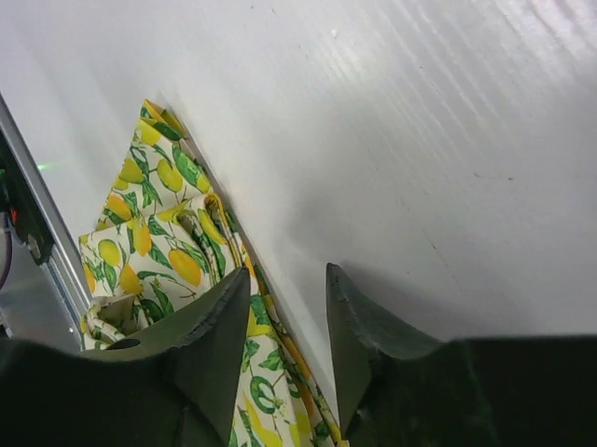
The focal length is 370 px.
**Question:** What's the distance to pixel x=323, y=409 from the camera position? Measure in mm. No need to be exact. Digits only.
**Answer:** 172

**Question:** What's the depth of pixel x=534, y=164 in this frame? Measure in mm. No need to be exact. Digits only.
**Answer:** 96

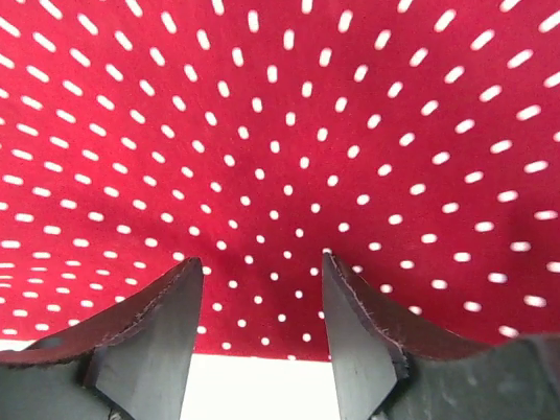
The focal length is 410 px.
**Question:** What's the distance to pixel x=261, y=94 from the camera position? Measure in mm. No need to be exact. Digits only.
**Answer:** 137

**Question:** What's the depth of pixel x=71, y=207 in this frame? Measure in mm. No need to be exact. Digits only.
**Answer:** 168

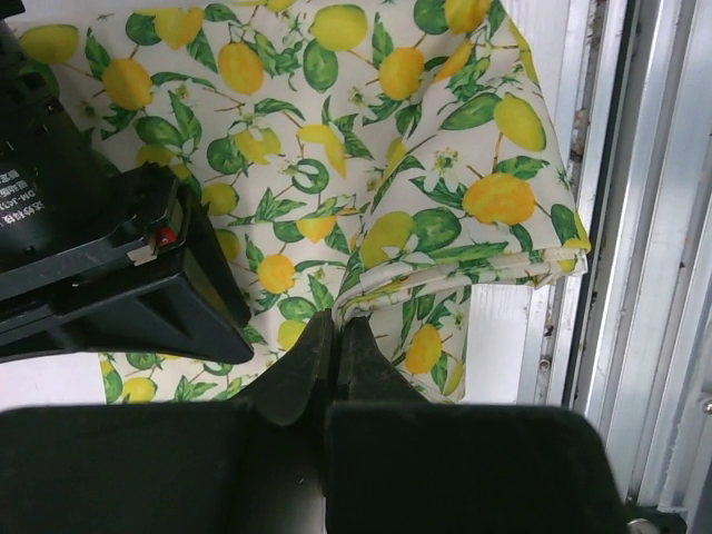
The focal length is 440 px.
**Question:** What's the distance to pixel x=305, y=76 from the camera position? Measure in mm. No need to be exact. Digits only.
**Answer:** 204

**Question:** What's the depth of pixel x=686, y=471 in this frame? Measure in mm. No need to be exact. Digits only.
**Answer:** 293

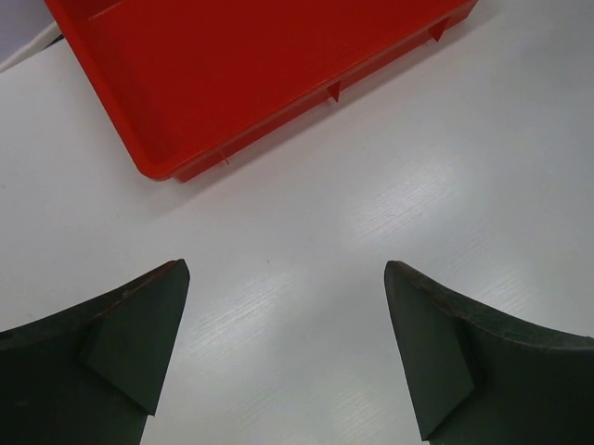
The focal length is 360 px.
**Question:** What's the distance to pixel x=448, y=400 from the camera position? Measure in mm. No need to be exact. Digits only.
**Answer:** 88

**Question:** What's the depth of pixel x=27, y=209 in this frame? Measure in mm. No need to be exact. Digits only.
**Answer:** 406

